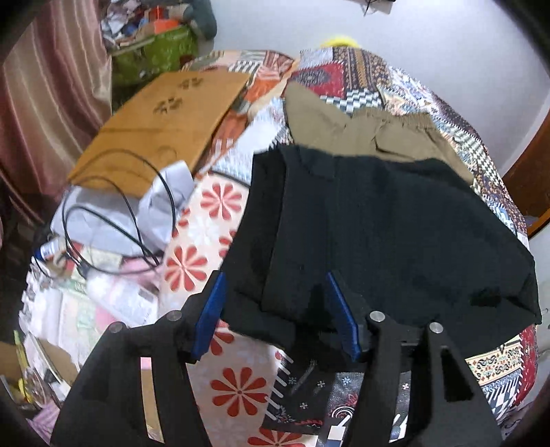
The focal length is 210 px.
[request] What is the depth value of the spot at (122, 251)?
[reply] 33.1 centimetres
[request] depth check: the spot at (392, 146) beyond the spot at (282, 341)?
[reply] yes
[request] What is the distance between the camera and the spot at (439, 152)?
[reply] 26.8 centimetres
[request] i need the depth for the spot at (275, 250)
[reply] 15.2 centimetres
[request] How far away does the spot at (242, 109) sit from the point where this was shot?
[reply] 56.4 centimetres
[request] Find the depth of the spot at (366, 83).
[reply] 42.1 centimetres
